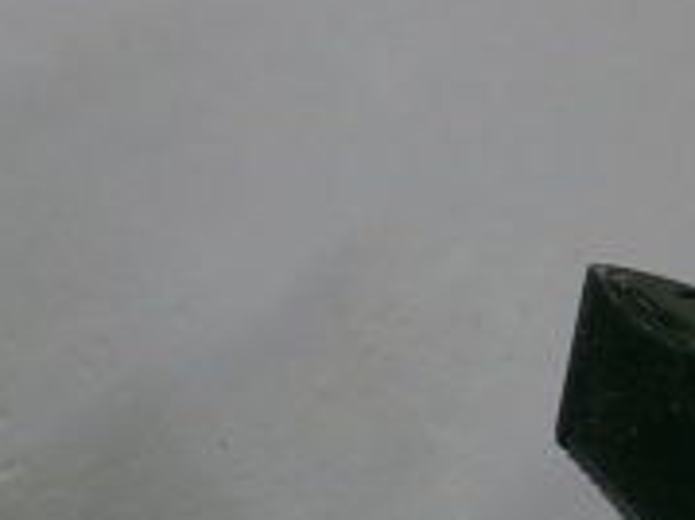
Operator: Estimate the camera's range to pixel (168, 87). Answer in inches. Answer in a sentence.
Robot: Measured from the camera, pixel (168, 87) is 7.0 in away.
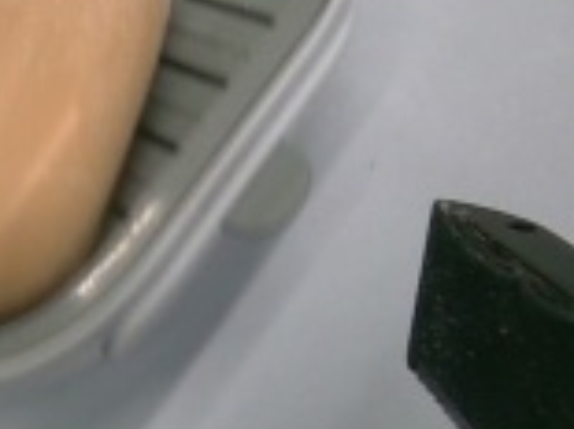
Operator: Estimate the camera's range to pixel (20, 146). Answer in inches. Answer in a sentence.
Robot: Measured from the camera, pixel (20, 146) is 5.4 in away.
